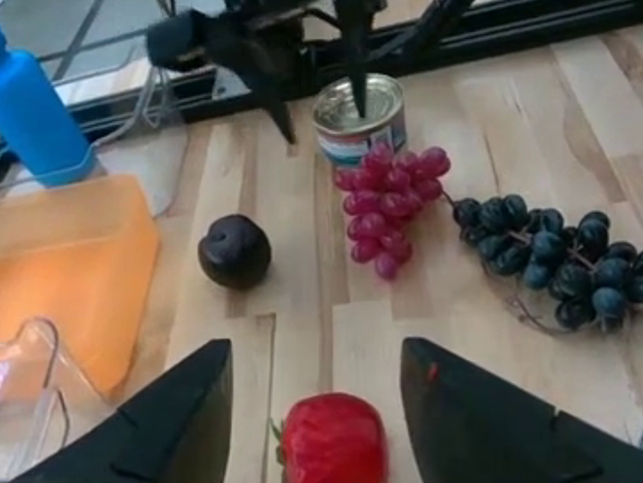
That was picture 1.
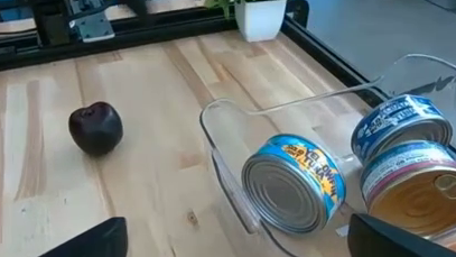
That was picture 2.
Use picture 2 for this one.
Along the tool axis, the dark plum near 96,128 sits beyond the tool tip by twenty-eight centimetres.
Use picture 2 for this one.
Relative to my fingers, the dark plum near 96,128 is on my left.
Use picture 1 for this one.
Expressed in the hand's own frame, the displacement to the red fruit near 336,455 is three centimetres to the right, fifteen centimetres down and fifteen centimetres forward.
